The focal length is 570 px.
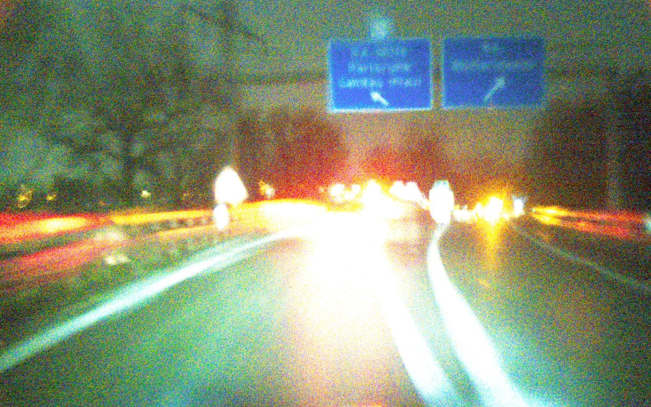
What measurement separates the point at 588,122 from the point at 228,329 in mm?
21602

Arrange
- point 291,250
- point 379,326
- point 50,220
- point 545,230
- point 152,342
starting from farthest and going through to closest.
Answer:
point 545,230 → point 291,250 → point 50,220 → point 379,326 → point 152,342

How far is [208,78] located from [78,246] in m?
17.2

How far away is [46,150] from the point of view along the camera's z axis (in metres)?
18.5

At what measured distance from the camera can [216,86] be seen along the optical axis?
24239mm

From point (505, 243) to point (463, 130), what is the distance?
5000 millimetres

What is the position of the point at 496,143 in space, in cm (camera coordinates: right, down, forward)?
(744, -248, 2478)

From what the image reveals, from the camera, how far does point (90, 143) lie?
22542mm

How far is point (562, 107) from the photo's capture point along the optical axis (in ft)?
79.7

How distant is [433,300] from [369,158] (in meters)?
16.2

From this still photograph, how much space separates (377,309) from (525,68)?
1931cm

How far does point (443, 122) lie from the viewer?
81.0ft

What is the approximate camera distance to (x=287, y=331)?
6834mm

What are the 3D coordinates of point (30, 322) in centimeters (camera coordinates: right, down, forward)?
(-346, 133, 675)

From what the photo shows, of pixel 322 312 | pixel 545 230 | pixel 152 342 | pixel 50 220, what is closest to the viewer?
pixel 152 342

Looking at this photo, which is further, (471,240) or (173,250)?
(471,240)

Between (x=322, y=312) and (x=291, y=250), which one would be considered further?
(x=291, y=250)

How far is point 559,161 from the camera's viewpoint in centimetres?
2339

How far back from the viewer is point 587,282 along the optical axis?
11.5m

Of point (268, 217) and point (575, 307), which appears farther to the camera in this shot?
point (268, 217)

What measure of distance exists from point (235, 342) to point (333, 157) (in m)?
19.0

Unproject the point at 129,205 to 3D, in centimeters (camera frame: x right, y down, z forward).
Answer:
(-846, 10, 2480)

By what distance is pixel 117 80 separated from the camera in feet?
73.8
